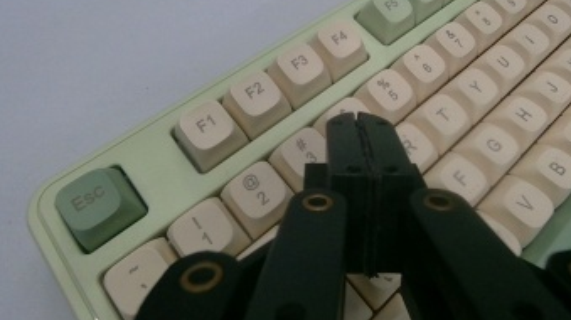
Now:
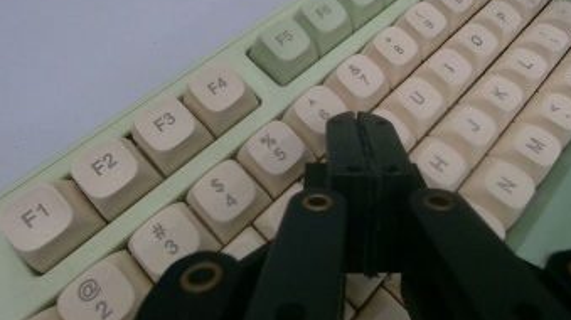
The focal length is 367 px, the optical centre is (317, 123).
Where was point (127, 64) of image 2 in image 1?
[234, 27]
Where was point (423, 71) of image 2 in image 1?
[507, 42]
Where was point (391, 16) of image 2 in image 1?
out of view
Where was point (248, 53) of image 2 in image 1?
[356, 16]
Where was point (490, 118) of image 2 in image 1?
[567, 82]
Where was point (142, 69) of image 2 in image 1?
[247, 32]
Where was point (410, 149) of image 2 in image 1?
[496, 102]
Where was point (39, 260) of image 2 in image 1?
[206, 159]
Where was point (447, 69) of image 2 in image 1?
[528, 40]
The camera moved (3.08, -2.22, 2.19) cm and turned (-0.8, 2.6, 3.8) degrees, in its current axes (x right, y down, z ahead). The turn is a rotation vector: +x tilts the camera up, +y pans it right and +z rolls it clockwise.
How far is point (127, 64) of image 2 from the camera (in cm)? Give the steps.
Same point in image 1: (234, 27)
Lens distortion: small
With the camera's turn undone = (234, 27) rotated by (0.8, -2.6, -3.8) degrees = (209, 27)
Disparity in x = 209 − 127 = 82 px
Pixels from centre = 209 − 317 = -108 px
Depth = (focal length × move right − pixels from centre × move ahead) ÷ disparity = (367 × 3.08 − (-108) × 2.19) ÷ 82 = (1130.36 − (-236.52)) ÷ 82 = 1366.88 ÷ 82 = 16.7 cm
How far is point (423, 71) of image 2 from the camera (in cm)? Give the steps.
Same point in image 1: (507, 42)
Lens distortion: small
With the camera's turn undone = (507, 42) rotated by (0.8, -2.6, -3.8) degrees = (481, 27)
Disparity in x = 481 − 423 = 58 px
Pixels from centre = 481 − 317 = 164 px
Depth = (focal length × move right − pixels from centre × move ahead) ÷ disparity = (367 × 3.08 − 164 × 2.19) ÷ 58 = (1130.36 − 359.16) ÷ 58 = 771.2 ÷ 58 = 13.3 cm
